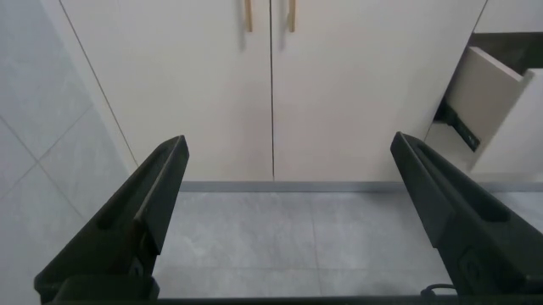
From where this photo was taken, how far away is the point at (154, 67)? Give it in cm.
around 62 centimeters

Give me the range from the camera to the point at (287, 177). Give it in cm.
around 87 centimeters

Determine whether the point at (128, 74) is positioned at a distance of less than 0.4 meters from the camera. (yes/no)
no

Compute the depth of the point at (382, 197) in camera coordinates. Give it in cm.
around 97 centimeters

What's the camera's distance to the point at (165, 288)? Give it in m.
around 0.76 meters

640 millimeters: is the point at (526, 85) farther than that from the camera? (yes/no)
no

